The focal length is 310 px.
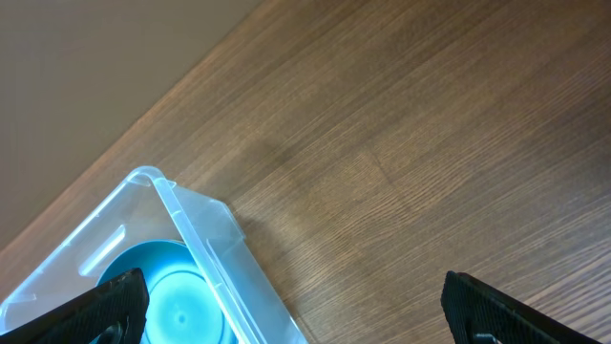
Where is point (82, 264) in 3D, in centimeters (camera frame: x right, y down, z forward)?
(-26.0, 11.0, 36.2)

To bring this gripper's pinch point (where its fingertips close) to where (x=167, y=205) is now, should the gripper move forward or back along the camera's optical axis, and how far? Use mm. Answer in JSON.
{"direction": "forward", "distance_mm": 197}

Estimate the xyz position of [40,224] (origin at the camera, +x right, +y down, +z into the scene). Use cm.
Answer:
(-47.7, 9.7, 55.8)

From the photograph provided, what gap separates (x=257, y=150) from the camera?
430mm

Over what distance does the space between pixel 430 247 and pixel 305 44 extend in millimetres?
311

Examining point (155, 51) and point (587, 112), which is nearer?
point (587, 112)

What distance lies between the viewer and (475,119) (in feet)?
1.119

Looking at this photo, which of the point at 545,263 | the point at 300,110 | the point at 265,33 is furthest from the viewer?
the point at 265,33

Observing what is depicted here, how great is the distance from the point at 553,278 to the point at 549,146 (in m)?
0.129

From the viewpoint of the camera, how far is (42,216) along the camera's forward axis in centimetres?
56.0

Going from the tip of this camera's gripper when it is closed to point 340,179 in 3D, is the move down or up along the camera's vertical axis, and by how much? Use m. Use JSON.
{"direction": "up", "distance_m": 0.025}

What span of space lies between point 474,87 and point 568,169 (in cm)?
12.4

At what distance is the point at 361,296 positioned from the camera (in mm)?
346

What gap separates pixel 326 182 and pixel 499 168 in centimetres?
19.0

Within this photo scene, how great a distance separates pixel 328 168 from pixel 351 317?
0.571 feet

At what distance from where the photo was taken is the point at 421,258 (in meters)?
0.333

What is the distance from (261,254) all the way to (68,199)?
396mm

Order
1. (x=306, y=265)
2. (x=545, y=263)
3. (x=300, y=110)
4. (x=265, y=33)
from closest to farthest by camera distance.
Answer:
(x=545, y=263) < (x=306, y=265) < (x=300, y=110) < (x=265, y=33)

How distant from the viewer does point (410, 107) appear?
369mm

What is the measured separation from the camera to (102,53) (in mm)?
409

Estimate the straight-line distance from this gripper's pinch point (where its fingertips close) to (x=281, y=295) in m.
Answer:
0.308

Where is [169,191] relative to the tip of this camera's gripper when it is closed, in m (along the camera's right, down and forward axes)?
(-0.129, -0.015, 0.205)

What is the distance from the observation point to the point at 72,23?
0.363 meters

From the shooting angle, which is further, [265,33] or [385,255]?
[265,33]

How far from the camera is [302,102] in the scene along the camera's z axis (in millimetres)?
420

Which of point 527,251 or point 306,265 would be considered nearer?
point 527,251

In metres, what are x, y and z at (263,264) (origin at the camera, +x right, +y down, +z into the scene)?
(-0.049, 0.119, 0.394)
